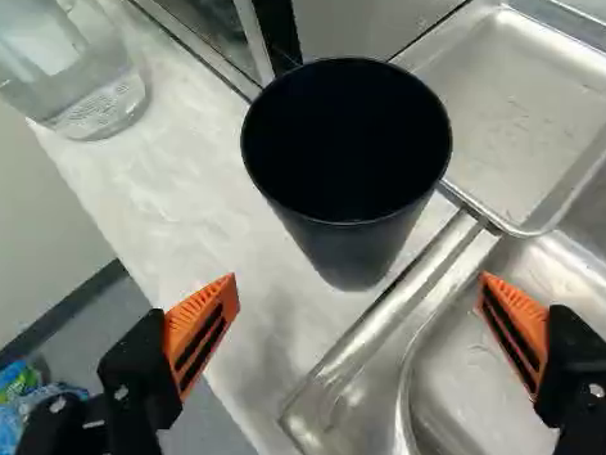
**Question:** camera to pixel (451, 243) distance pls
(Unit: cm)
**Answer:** 26.7 cm

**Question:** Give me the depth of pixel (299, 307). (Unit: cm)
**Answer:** 27.5 cm

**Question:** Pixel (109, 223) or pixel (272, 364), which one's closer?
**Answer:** pixel (272, 364)

